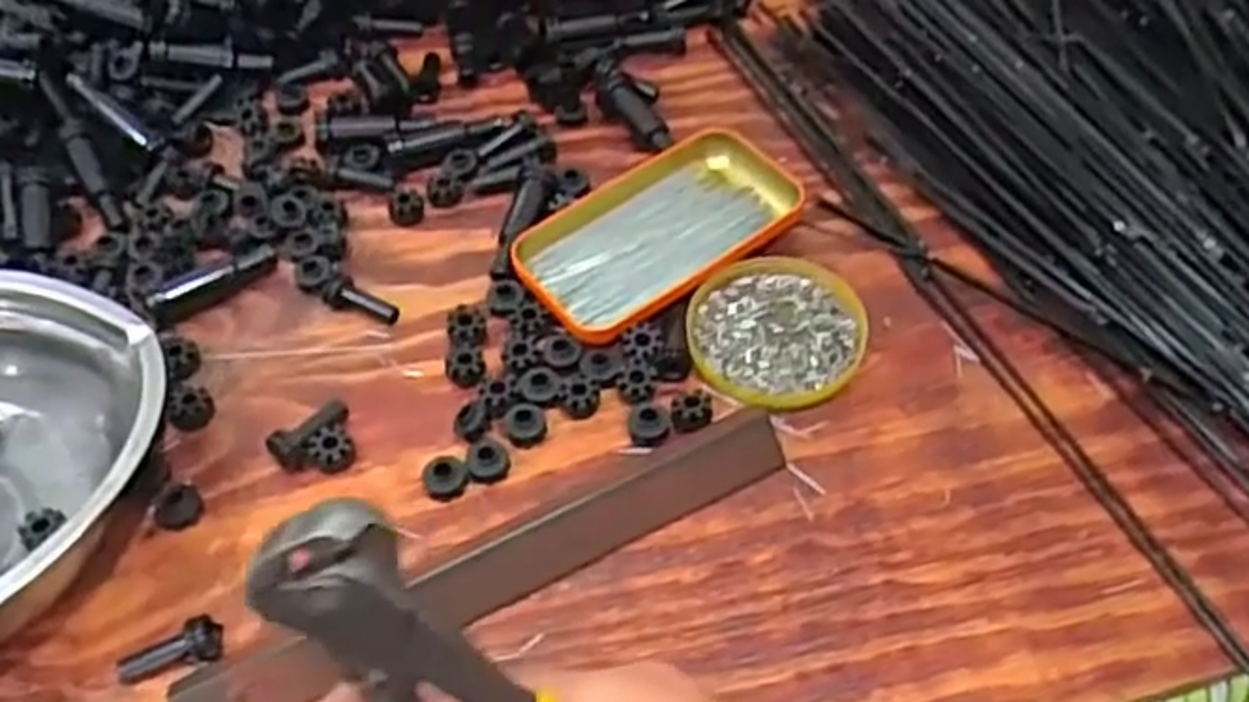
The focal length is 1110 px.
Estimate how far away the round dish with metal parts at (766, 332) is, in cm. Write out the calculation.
Opposite edges: (685, 331), (869, 331)
Actual size ≈ 8.8 cm
Size in pixels = 869 - 685 = 184 px
Distance from the camera = focal length · actual size / size in pixels = 1110 · 8.8 / 184 = 53.1 cm
